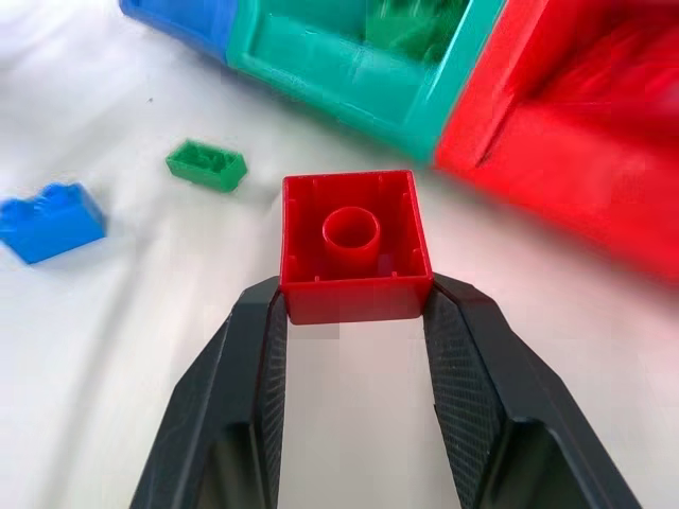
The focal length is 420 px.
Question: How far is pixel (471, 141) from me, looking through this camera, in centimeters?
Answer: 13.1 centimeters

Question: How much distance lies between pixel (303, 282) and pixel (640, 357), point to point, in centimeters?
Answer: 10.3 centimeters

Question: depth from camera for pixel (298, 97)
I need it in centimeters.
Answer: 18.0 centimeters

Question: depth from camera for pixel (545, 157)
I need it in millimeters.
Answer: 121 millimeters

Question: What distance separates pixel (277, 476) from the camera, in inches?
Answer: 2.9 inches

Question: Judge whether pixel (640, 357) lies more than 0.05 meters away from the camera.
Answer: yes

